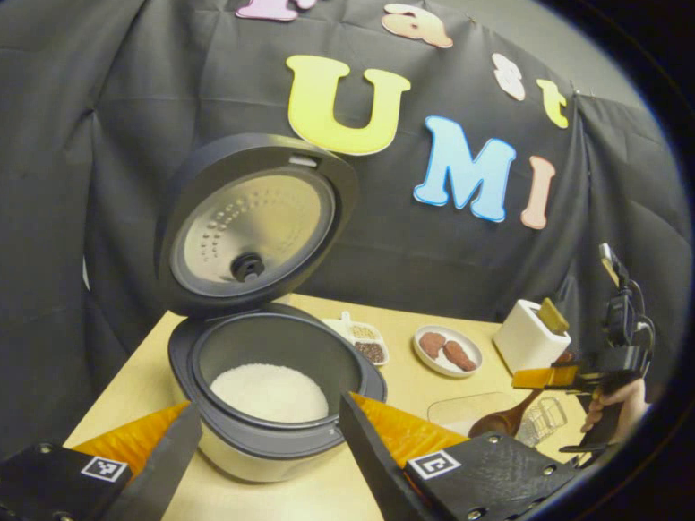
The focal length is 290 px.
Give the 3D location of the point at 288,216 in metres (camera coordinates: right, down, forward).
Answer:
(-0.071, -0.062, 0.343)

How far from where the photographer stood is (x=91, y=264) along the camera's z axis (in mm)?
615

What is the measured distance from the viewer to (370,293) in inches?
34.79

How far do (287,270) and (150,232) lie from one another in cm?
52.5

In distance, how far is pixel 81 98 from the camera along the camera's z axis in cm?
36.8

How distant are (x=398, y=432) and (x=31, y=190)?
785 mm

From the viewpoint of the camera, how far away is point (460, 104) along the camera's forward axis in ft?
2.403

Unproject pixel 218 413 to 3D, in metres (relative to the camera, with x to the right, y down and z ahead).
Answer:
(-0.117, 0.175, 0.226)

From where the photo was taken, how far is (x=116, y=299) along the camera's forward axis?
68.8 cm

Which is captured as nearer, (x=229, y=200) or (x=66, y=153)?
(x=229, y=200)

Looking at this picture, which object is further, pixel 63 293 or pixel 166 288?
pixel 63 293

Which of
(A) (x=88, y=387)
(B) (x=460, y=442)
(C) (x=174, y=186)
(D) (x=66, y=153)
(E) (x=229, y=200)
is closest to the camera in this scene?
(B) (x=460, y=442)

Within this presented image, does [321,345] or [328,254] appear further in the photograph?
[328,254]

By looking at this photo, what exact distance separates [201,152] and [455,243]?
84.3 cm

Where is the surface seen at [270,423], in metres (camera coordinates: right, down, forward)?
(-0.063, 0.181, 0.229)

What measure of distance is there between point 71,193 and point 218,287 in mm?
570

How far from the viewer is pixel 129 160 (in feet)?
1.830

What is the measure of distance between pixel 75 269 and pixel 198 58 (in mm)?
751

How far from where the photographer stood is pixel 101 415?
0.785 feet

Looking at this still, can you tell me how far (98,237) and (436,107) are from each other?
1.103 m

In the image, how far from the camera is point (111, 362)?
688 millimetres

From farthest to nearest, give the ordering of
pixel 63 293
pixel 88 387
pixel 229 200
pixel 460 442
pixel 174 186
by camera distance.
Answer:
pixel 88 387 > pixel 63 293 > pixel 229 200 > pixel 174 186 > pixel 460 442

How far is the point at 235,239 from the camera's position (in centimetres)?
31.6
